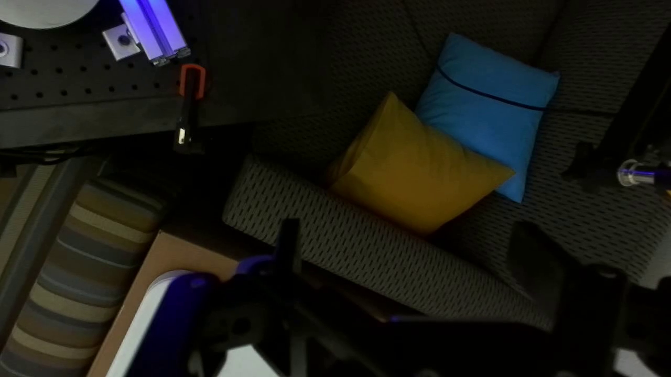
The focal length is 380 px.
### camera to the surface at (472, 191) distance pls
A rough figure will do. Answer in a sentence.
The surface at (472, 191) sits 727 millimetres from the camera.

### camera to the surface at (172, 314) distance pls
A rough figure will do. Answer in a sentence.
The surface at (172, 314) sits 94 millimetres from the camera.

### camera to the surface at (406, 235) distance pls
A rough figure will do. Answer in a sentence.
The surface at (406, 235) sits 721 millimetres from the camera.

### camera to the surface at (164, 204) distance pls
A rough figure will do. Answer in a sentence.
The surface at (164, 204) sits 634 millimetres from the camera.

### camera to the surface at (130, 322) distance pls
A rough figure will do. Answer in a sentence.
The surface at (130, 322) sits 563 millimetres from the camera.

